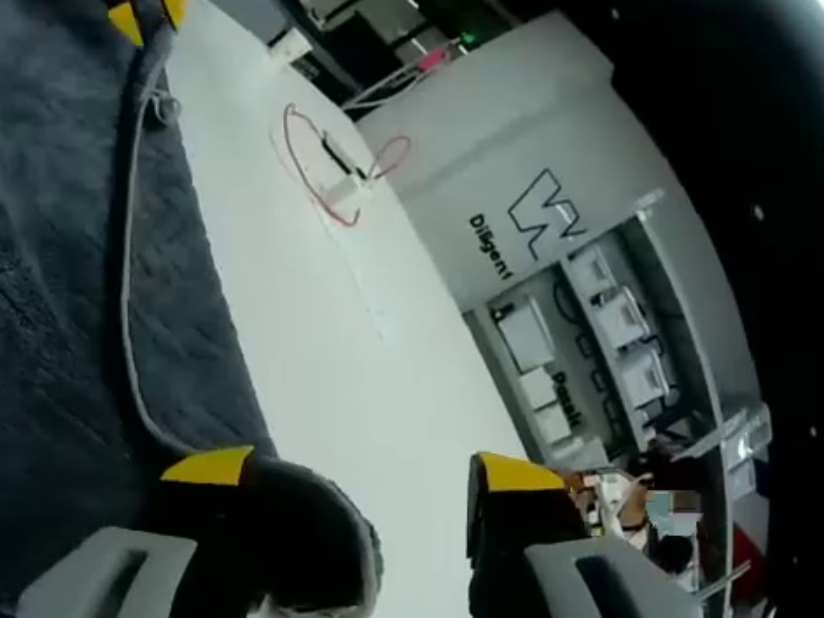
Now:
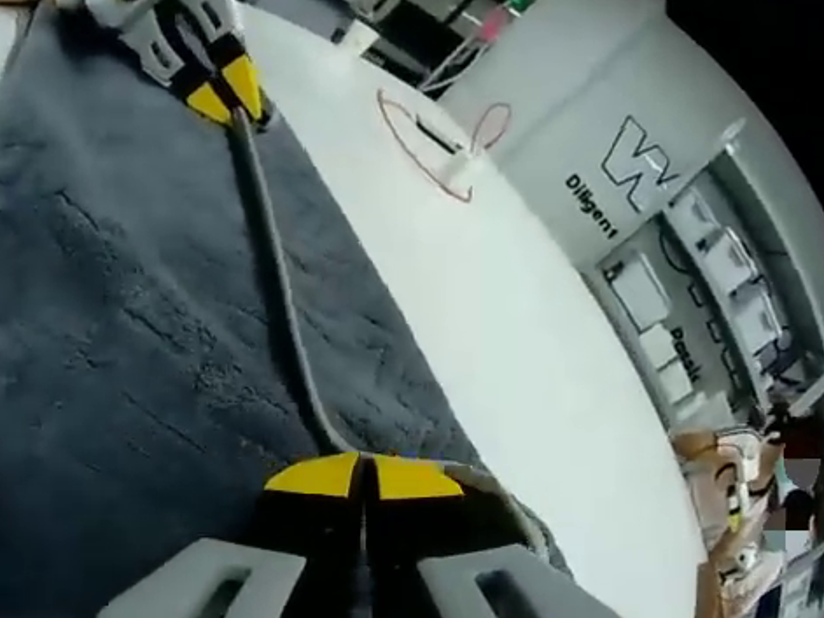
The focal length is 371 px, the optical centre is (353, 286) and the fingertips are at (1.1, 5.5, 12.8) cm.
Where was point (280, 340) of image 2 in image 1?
[111, 333]
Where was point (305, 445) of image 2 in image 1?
[114, 427]
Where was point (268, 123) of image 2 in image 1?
[160, 115]
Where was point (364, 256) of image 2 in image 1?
[211, 268]
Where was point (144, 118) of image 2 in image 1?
[53, 104]
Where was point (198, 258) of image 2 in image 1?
[60, 246]
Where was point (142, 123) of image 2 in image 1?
[50, 109]
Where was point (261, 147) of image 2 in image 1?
[144, 150]
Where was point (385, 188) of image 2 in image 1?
[264, 199]
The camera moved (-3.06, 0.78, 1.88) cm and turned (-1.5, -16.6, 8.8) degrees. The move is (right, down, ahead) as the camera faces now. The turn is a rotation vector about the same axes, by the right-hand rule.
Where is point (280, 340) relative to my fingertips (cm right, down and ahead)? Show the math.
In image 1: (111, 333)
Lens distortion: too large to triangulate
Estimated depth ~ 15.9 cm
Right of the camera = (x - centre x) * depth / focal length = (280 - 353) * 15.9 / 371 = -3.1 cm
Down from the camera = (y - centre y) * depth / focal length = (340 - 286) * 15.9 / 371 = 2.3 cm
Offset = (right, down, depth) - fingertips = (-3.1, 2.3, 15.9) - (1.1, 5.5, 12.8) = (-4.2, -3.2, 3.1) cm
Would closing now pinch that exact spot? no
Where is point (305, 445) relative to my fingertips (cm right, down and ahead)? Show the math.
In image 1: (114, 427)
Lens distortion: too large to triangulate
Estimated depth ~ 13.4 cm
Right of the camera ~ -1.9 cm
Down from the camera ~ 6.2 cm
Offset = (right, down, depth) - fingertips = (-1.9, 6.2, 13.4) - (1.1, 5.5, 12.8) = (-3.0, 0.7, 0.6) cm
Would closing now pinch that exact spot? maybe
